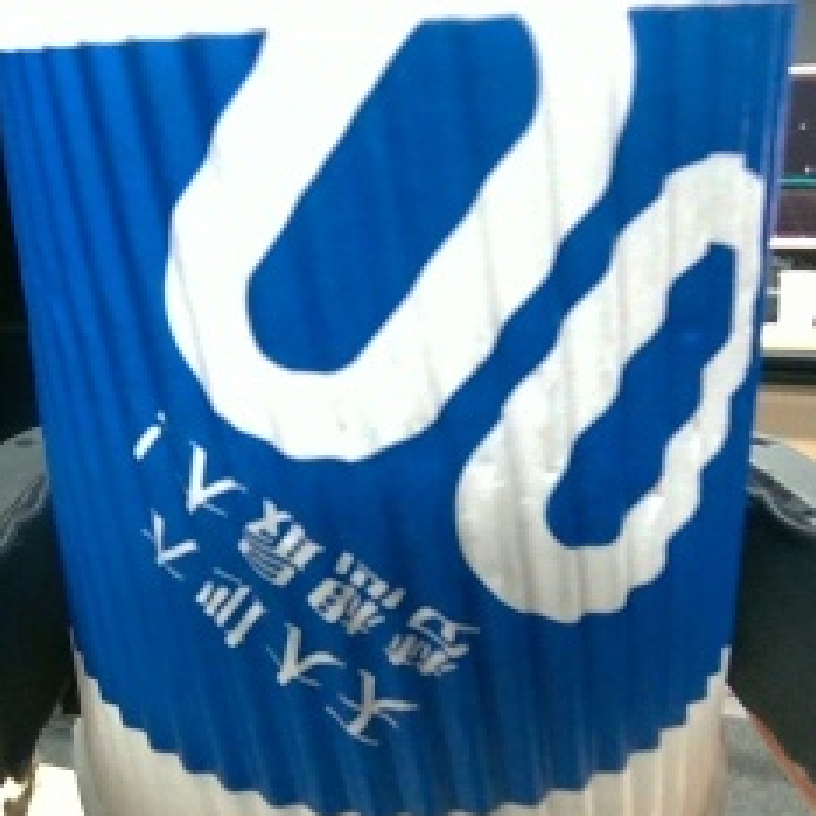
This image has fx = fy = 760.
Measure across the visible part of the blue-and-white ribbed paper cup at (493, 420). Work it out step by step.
Real span: about 5.6 cm
Edges: (43, 420), (751, 420)
Span in pixels = 751 - 43 = 708 px
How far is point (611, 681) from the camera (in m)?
0.059
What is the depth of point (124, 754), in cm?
6.8
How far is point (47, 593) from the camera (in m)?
0.077
